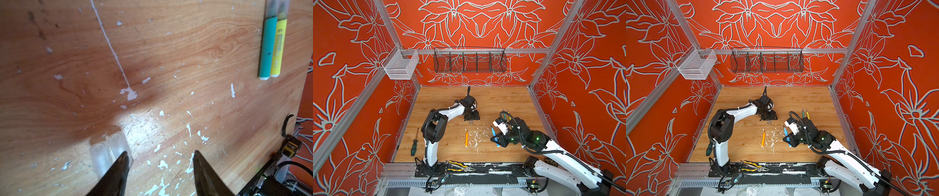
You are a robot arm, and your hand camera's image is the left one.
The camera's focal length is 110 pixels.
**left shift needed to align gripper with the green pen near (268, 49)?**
no

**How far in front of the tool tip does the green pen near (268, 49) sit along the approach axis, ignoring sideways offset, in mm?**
141

